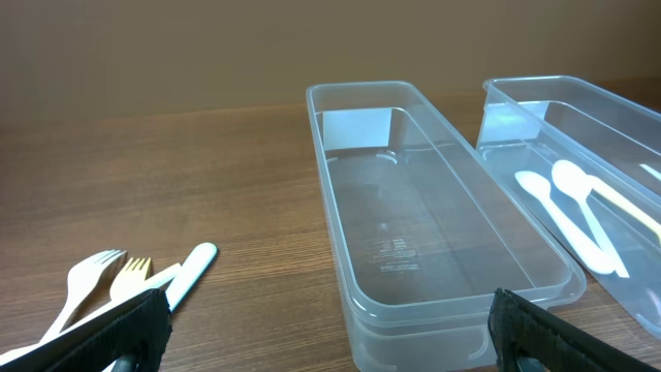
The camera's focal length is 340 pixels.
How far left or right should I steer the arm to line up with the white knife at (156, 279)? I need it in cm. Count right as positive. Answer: -15.1
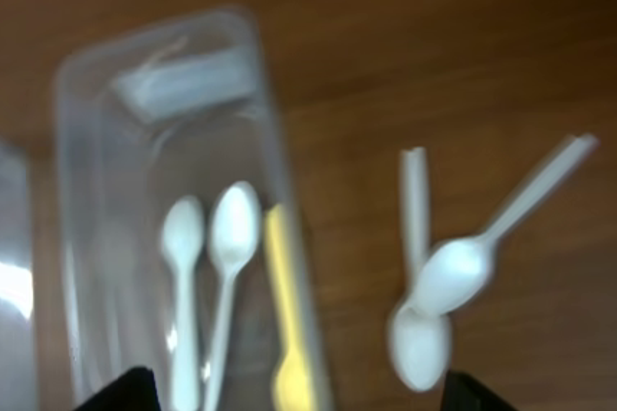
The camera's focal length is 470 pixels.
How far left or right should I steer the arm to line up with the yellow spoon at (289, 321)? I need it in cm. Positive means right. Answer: -0.7
